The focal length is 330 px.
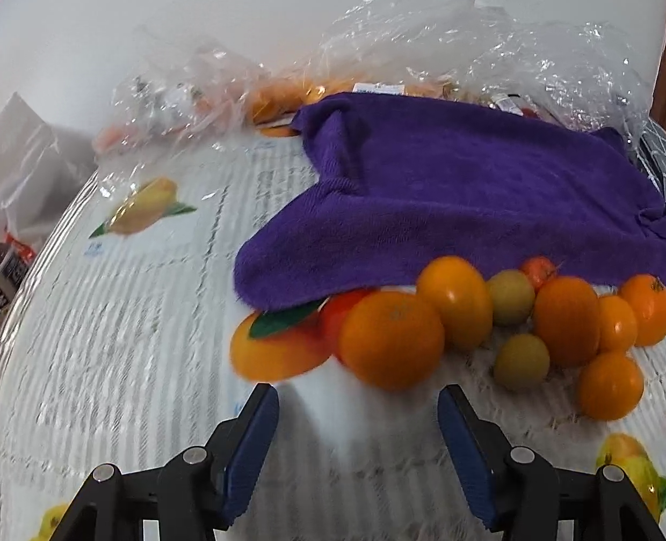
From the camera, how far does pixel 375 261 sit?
154 millimetres

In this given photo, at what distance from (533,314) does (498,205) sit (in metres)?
0.111

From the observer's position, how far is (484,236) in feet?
0.488

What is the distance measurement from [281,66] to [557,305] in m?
0.412

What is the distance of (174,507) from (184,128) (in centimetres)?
28.8

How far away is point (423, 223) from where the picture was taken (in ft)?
0.483

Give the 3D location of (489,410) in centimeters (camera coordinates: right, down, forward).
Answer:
(6.2, 5.5, 11.3)

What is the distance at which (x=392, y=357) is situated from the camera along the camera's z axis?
111 millimetres

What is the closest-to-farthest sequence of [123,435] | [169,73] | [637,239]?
[123,435] → [637,239] → [169,73]

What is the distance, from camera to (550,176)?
0.825 feet

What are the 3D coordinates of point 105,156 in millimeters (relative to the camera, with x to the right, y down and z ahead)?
(-174, -91, 197)

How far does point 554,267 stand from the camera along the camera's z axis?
0.477 ft

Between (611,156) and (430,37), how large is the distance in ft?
0.871

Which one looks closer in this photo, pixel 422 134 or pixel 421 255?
pixel 421 255

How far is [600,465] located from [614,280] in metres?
0.126

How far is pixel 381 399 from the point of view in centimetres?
12.0

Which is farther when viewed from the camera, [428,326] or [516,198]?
[516,198]

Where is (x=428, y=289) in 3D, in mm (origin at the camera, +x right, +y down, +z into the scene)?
(39, 7, 132)

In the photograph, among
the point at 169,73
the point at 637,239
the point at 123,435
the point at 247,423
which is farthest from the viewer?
the point at 169,73

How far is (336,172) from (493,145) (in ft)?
0.700

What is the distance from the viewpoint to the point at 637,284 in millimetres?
125

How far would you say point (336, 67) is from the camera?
1.101 ft

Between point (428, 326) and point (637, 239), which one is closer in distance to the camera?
point (428, 326)
